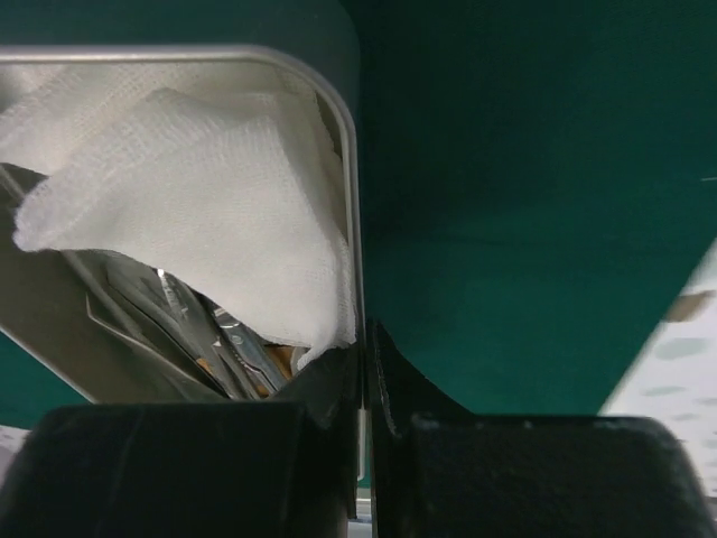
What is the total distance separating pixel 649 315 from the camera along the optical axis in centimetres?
17.7

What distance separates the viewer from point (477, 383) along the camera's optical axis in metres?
0.234

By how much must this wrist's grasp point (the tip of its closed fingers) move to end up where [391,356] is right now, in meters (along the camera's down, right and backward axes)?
(0.002, 0.007, 0.043)

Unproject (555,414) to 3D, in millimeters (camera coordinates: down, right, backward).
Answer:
(11, 14, -34)

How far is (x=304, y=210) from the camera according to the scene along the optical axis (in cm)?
10.0

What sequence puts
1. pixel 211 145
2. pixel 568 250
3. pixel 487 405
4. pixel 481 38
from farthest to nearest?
1. pixel 487 405
2. pixel 568 250
3. pixel 481 38
4. pixel 211 145

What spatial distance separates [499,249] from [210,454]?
14.7cm

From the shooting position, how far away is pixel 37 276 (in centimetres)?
16.6

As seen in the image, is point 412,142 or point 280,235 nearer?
point 280,235

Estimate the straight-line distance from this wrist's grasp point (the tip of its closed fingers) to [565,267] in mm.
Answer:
80

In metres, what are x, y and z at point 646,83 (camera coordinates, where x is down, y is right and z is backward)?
(-0.051, 0.074, -0.115)

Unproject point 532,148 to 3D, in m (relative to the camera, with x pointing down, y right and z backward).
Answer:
(-0.039, 0.050, -0.133)

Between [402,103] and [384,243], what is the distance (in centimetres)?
5.7

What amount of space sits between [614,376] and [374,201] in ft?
0.486

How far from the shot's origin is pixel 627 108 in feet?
0.393

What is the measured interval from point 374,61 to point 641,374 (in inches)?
7.33

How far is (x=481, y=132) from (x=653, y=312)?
108 mm

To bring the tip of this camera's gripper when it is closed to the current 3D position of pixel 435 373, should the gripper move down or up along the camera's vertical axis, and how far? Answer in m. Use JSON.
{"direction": "down", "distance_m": 0.034}

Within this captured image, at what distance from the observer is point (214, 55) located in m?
0.071

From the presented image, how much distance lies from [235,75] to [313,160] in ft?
0.075

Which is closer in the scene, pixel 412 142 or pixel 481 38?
pixel 481 38

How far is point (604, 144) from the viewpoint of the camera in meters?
0.128

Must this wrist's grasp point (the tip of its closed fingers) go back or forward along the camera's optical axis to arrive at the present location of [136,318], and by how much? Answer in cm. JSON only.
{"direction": "forward", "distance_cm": 4.6}

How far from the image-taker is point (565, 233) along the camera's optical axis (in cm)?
15.4

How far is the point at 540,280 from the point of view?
6.78 inches

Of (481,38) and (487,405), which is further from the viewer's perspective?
(487,405)

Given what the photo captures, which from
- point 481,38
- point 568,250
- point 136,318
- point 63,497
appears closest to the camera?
point 63,497
